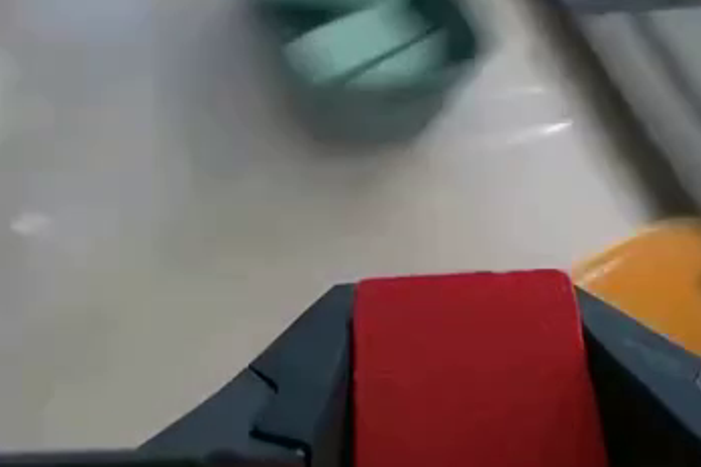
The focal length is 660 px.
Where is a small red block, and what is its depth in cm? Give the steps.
Pixel: (469, 385)
Edges: (353, 395), (590, 385)
Span in pixels = √((590 − 353)² + (395 − 385)²) = 237 px
Physical span ≈ 2.9 cm
Distance = focal length × physical span ÷ span in pixels = 660 × 2.9 ÷ 237 = 8.1 cm
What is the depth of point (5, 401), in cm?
23.4
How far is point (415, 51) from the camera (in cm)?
32.9
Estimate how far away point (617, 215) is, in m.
0.345
